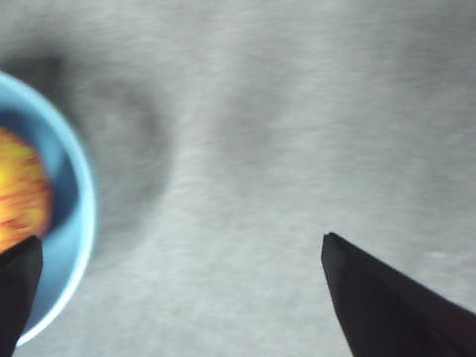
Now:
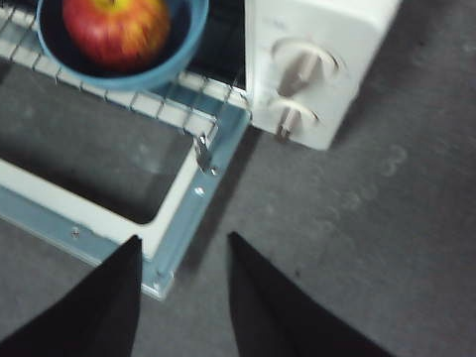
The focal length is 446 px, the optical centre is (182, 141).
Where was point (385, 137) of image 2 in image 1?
out of view
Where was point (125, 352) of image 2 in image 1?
on the gripper
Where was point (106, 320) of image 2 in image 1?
on the gripper
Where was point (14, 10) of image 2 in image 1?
out of view
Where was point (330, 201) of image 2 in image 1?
out of view
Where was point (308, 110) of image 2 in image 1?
out of view
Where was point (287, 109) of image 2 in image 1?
out of view
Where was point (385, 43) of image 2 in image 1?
out of view
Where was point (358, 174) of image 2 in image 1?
out of view
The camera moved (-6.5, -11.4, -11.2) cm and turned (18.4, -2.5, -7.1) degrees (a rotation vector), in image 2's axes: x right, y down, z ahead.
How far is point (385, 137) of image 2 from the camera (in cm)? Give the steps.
Match in image 1: out of view, so can't triangulate
Depth ≈ 38.4 cm
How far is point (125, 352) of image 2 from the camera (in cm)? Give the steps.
Match in image 1: it moves with the camera, so can't triangulate
Depth ≈ 10.1 cm
